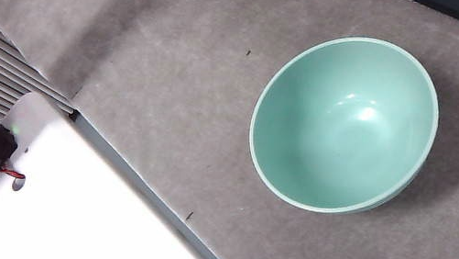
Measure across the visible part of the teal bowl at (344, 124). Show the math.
Physical size ≈ 11.8 cm
Edge pixels: (250, 125), (438, 125)
Size in the image = 438 - 250 = 188 px
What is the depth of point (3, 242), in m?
0.431
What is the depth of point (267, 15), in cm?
38.6
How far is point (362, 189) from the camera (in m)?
0.289
